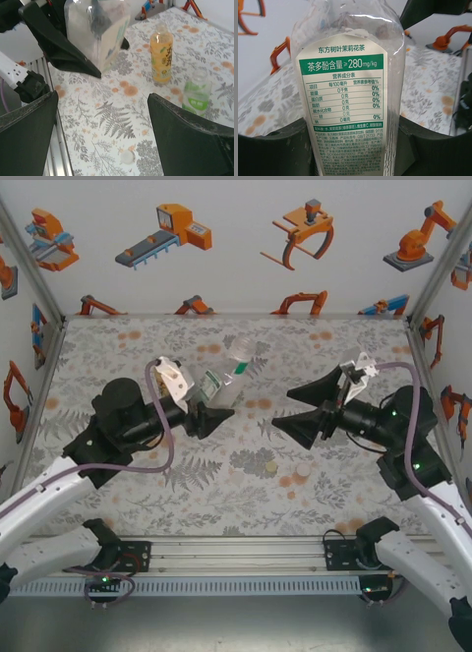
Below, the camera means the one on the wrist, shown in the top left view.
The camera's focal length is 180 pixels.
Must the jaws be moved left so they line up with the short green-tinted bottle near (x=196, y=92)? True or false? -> False
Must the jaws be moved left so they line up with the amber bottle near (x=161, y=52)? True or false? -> False
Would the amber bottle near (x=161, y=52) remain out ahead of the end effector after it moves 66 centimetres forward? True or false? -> False
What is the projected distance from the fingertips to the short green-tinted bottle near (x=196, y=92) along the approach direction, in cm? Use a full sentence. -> Projected onto the approach axis, the distance from the fingertips to the short green-tinted bottle near (x=196, y=92) comes to 14.4 centimetres.
